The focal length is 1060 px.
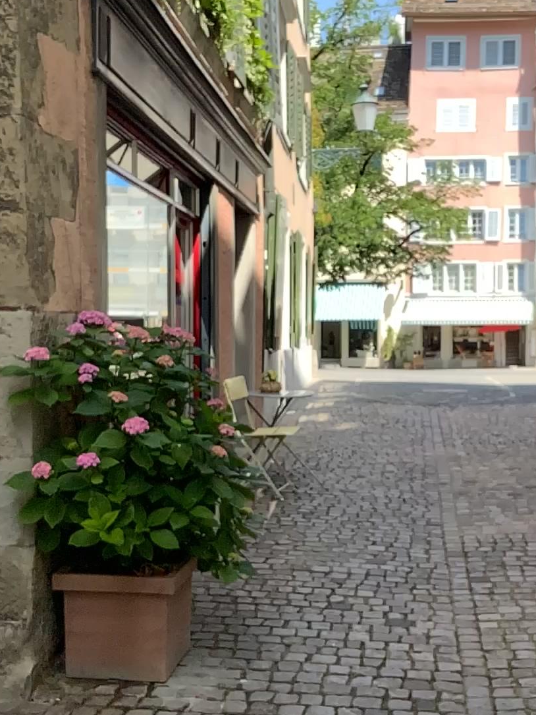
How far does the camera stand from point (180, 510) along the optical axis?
152 inches

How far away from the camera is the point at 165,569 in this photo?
12.8 ft

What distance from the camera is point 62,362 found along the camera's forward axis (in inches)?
148

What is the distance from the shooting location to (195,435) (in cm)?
400

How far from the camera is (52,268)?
12.9 ft

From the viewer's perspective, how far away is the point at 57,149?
3.99 meters

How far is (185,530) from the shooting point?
13.0 feet

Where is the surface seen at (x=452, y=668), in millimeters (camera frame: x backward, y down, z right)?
(-3952, 1174, 695)

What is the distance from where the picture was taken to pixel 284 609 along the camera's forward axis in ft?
15.3

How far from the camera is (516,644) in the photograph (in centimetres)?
418
